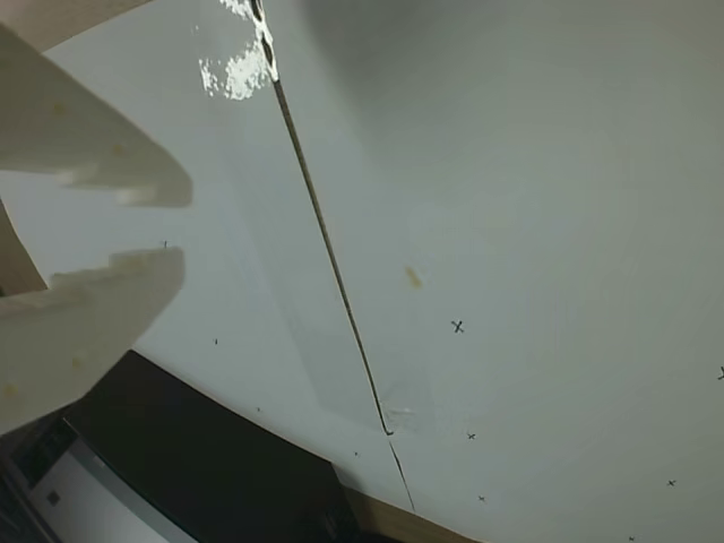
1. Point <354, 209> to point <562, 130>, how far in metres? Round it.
Around 0.05 meters
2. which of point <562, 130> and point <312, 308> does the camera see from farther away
Point <312, 308>
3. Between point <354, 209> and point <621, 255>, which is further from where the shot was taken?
Point <354, 209>
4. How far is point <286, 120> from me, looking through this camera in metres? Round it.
Around 0.11 meters
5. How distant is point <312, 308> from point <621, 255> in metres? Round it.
Around 0.09 meters
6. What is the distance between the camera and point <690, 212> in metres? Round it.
Around 0.07 meters
